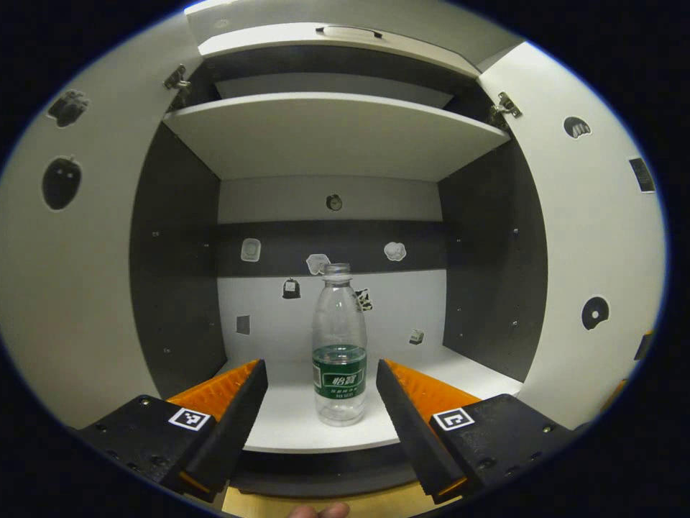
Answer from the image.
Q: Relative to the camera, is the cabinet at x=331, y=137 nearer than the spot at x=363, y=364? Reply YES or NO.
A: NO.
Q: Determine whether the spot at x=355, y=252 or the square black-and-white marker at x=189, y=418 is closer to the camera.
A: Closer: the square black-and-white marker at x=189, y=418
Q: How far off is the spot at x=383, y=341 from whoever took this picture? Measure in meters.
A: 0.462 m or so.
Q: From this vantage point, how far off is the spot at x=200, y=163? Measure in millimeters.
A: Looks like 312 mm.
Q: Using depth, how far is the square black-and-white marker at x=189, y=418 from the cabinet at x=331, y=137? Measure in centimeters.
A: roughly 38.0 cm
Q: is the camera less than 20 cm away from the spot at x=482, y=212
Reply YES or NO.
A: NO.
